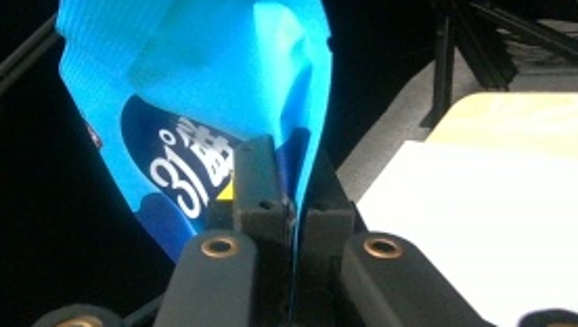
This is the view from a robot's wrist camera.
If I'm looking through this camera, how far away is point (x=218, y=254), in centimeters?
7 centimetres.
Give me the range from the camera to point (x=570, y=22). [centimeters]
133 centimetres.
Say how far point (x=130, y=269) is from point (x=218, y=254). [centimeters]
108 centimetres.
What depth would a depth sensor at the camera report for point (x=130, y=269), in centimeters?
105 centimetres.
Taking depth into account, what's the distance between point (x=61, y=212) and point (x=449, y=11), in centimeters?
119 centimetres.
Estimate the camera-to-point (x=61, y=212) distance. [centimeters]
95 centimetres.
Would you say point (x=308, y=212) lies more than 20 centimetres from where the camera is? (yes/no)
No.
